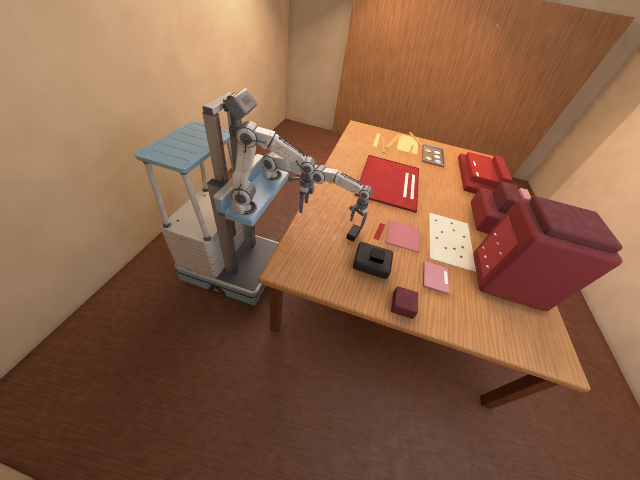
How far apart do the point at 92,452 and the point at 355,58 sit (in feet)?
15.306

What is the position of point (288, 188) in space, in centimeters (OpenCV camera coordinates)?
(-39.2, -64.1, 322.9)

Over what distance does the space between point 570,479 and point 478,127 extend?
389.3cm

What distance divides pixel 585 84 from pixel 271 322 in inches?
184.32

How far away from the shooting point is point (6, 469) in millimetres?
1263

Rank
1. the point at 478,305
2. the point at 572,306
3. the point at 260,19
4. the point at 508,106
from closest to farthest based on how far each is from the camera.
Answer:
the point at 478,305 → the point at 572,306 → the point at 260,19 → the point at 508,106

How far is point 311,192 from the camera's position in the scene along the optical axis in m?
1.306

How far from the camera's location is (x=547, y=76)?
10.545 ft

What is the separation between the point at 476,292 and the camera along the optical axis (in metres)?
1.552

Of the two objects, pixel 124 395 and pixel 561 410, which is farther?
pixel 561 410

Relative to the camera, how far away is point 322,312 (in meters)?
2.124

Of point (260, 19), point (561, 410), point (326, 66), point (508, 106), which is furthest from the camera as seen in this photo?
point (326, 66)

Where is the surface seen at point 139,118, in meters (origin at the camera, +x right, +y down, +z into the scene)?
(-1.334, -0.898, 1.917)

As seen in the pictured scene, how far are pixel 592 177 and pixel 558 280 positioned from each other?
8.639 ft

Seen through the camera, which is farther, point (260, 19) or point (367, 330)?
point (260, 19)

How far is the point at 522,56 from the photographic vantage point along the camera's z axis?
3.158m

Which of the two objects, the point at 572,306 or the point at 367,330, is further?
the point at 572,306

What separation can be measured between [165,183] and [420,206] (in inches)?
88.23

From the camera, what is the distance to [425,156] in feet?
8.871

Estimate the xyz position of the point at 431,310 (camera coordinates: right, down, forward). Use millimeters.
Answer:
(612, 387, 1424)

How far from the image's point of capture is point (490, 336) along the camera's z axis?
4.466ft

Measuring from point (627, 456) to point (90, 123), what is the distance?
159.41 inches

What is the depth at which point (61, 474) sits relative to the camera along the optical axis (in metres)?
1.316
